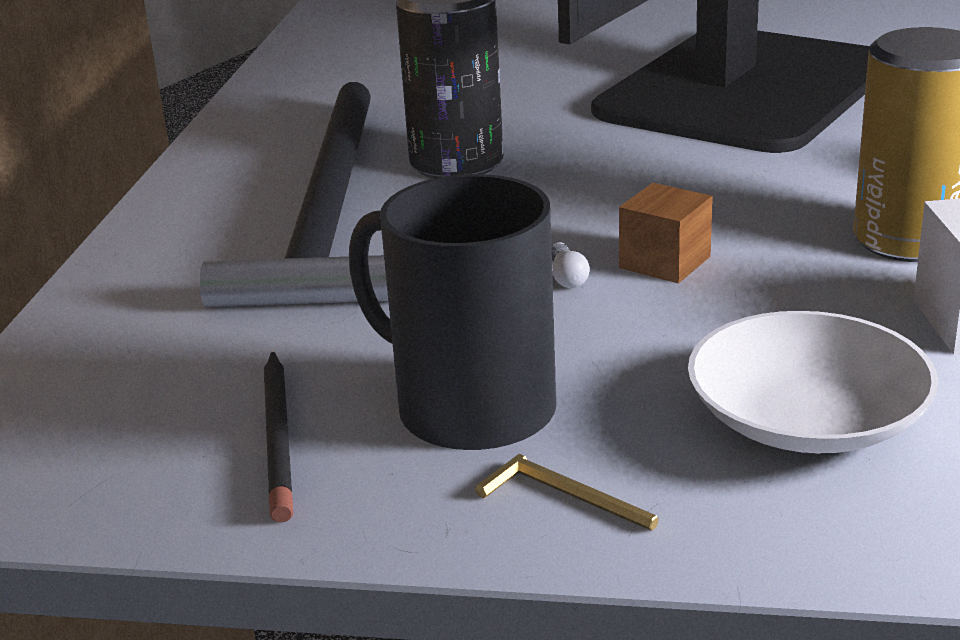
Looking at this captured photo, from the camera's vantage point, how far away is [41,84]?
3.916 feet

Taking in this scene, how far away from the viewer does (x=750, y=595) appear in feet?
1.853

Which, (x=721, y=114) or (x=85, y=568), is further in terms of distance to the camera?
(x=721, y=114)

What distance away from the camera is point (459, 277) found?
2.034 feet

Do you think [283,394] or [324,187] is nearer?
[283,394]

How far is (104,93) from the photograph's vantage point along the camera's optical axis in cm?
131.8

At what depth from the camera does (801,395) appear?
0.684 m

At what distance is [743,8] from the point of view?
1.042 m

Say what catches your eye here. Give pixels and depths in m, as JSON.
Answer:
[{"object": "hex key", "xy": [567, 488], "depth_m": 0.627}, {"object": "bulb", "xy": [568, 266], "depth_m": 0.790}]

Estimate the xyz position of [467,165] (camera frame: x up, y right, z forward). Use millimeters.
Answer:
(104, -8, 940)

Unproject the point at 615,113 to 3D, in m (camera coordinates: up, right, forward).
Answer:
(0.151, 0.099, 1.016)

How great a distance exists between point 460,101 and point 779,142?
0.730 feet

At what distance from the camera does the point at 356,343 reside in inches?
29.94

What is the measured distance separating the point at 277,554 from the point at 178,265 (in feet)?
0.992

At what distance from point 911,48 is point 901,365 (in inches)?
7.74

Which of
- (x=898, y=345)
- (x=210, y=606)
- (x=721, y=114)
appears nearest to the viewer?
(x=210, y=606)

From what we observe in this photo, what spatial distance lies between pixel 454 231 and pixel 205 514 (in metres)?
0.184

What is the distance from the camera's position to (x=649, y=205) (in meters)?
0.802
